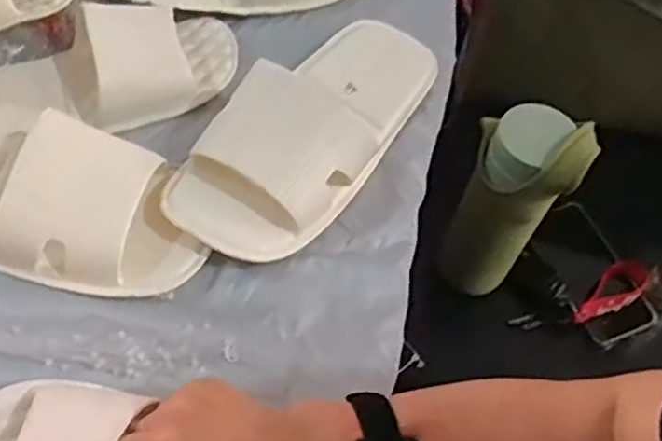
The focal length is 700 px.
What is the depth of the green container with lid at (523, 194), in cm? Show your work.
Endpoints: (550, 106), (473, 296)
Actual size ≈ 19.6 cm
Apparent size = √((550 - 473)² + (296 - 106)²) = 205 px
Distance = focal length · actual size / apparent size = 700 · 19.6 / 205 = 66.9 cm
